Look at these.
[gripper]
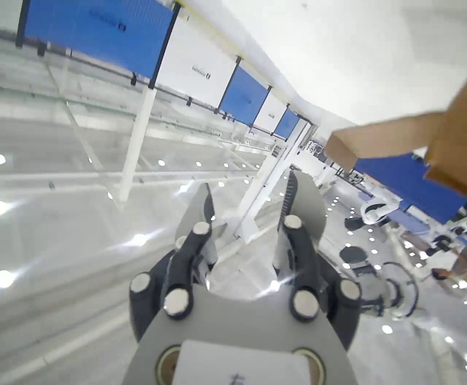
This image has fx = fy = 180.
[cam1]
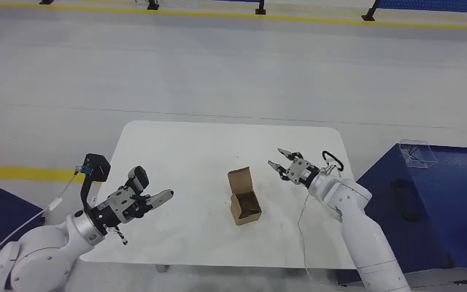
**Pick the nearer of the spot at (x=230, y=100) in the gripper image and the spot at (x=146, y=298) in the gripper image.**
spot at (x=146, y=298) in the gripper image

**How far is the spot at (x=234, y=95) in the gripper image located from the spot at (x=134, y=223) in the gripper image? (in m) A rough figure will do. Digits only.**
4.0

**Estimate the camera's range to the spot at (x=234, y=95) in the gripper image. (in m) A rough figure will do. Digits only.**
3.9

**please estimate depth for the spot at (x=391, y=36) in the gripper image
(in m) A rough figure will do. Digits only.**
0.2

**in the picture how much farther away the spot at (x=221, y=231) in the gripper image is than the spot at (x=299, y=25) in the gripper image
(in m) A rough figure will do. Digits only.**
5.6

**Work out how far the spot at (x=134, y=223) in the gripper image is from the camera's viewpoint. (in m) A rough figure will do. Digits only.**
4.3

